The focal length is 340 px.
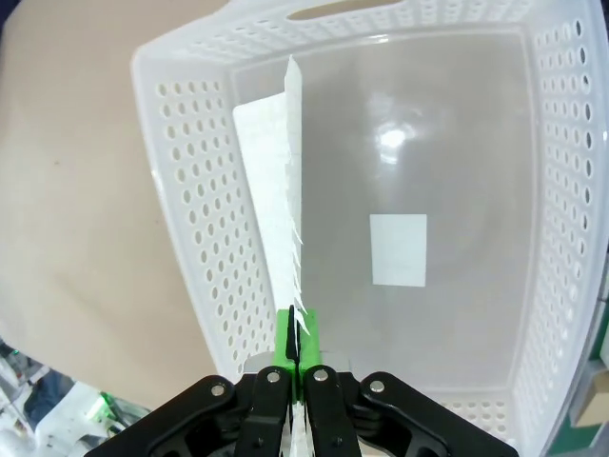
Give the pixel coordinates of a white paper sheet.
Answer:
(287, 182)

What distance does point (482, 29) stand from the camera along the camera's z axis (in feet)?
0.485

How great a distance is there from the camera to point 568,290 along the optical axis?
13.6 cm

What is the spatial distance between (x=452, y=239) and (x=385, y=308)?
6.8 cm

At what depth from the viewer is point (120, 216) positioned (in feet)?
0.969

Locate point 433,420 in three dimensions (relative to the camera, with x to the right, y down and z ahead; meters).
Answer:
(0.033, 0.047, 0.076)

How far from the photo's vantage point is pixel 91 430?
72.2 centimetres

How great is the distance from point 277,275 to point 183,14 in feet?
0.674

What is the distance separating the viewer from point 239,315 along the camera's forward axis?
8.85 inches

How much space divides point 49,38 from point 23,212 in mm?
248

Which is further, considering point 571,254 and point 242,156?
point 242,156

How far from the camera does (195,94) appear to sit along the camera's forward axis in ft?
0.590

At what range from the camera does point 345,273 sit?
234 mm

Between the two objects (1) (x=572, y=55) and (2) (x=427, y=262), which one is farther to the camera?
(2) (x=427, y=262)

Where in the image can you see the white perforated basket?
[186, 189]

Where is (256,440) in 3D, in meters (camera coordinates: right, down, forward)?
(-0.012, 0.049, 0.073)

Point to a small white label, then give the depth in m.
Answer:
(398, 249), 0.215 m

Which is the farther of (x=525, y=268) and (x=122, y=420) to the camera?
(x=122, y=420)

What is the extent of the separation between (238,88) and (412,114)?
111 mm

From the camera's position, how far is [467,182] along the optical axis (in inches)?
7.32
